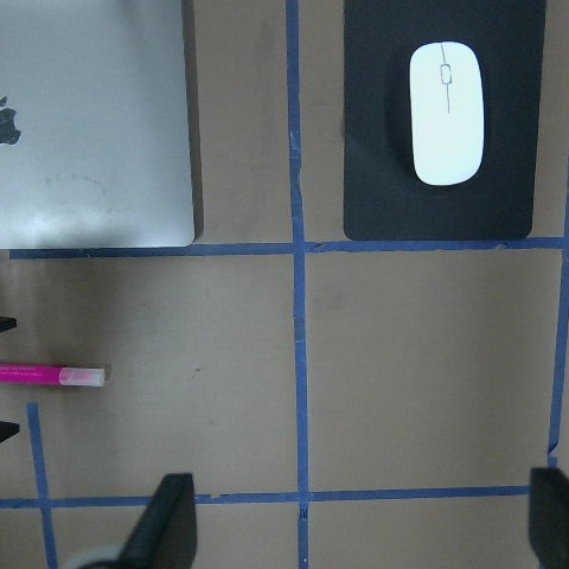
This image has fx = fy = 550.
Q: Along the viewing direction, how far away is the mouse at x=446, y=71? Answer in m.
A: Looking through the camera, the mouse at x=446, y=71 is about 0.437 meters away.
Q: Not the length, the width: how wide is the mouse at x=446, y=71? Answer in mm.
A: The mouse at x=446, y=71 is approximately 57 millimeters in width.
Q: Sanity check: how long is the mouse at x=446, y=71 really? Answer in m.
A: The longest side of the mouse at x=446, y=71 is approximately 0.112 meters.
